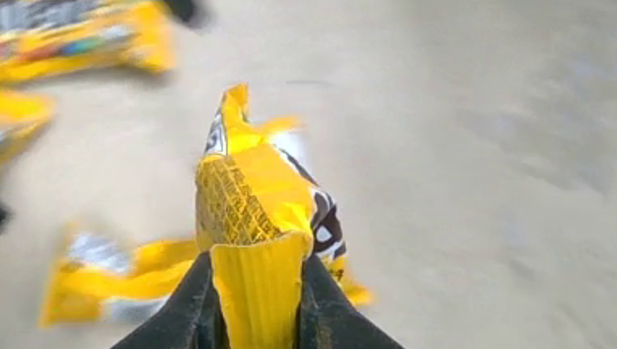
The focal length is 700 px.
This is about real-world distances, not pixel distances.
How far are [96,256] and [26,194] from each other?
0.071 m

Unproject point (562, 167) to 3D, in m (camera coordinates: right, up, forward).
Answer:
(0.173, 0.005, 0.489)

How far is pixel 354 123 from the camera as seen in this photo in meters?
0.473

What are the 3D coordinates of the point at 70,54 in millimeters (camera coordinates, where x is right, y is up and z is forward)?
(-150, 75, 433)

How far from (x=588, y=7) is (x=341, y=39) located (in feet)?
0.609

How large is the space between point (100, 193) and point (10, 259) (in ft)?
0.223

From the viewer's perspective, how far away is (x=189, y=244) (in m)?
0.416

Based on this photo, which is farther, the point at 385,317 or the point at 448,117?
the point at 448,117

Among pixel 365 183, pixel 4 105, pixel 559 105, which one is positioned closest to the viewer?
pixel 4 105

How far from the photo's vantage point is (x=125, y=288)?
1.293 feet

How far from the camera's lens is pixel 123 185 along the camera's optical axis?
1.444ft

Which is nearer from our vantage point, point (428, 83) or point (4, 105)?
point (4, 105)

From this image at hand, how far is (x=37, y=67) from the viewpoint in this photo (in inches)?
17.16

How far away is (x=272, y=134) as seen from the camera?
454 millimetres

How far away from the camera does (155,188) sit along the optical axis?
0.443 meters

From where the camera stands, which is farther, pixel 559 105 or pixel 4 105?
pixel 559 105

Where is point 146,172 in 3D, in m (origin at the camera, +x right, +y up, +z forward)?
(-0.104, 0.001, 0.444)

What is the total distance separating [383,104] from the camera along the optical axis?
18.88 inches

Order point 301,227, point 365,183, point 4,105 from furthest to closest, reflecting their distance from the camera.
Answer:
point 365,183, point 4,105, point 301,227

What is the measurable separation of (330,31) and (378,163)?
0.098 m

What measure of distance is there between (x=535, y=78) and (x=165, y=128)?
258 millimetres

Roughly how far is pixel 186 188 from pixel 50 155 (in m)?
0.089

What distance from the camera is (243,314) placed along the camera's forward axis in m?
0.118
